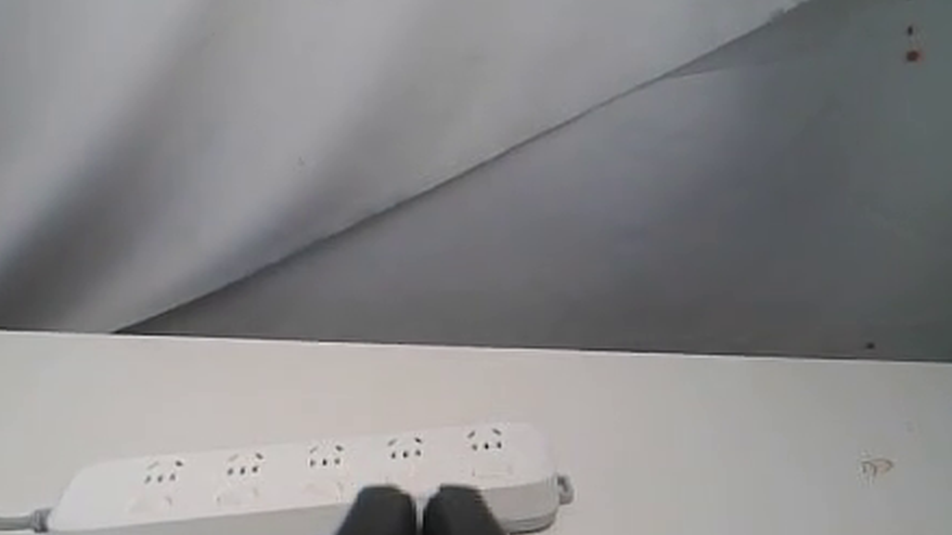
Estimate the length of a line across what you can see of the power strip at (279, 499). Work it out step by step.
True span ~ 24.6 cm
Edges: (49, 523), (558, 472)
Apparent span = sqrt((558 - 49)**2 + (523 - 472)**2) = 512 px
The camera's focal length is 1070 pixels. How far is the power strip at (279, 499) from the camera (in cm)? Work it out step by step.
Distance = focal length * true span / apparent span = 1070 * 24.6 / 512 = 51.4 cm
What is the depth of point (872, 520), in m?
0.504
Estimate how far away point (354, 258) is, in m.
1.002
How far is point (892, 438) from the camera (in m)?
0.569
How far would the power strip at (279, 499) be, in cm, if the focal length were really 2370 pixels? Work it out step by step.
Distance = focal length * true span / apparent span = 2370 * 24.6 / 512 = 113.9 cm
